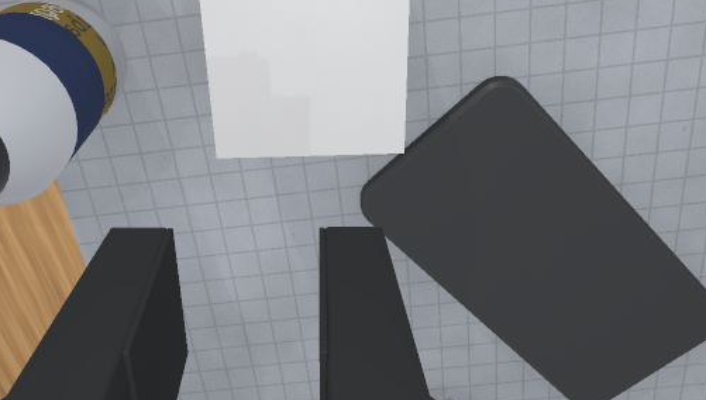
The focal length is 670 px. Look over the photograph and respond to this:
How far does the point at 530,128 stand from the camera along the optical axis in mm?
251

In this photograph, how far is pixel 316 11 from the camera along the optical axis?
0.18m

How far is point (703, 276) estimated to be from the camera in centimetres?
29.7

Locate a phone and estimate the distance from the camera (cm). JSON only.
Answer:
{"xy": [540, 245], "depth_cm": 27.6}

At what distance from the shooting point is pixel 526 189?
0.26 m

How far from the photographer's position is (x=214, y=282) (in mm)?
287

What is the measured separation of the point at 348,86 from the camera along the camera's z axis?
0.623 feet

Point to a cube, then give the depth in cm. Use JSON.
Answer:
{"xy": [306, 42], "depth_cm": 18.3}
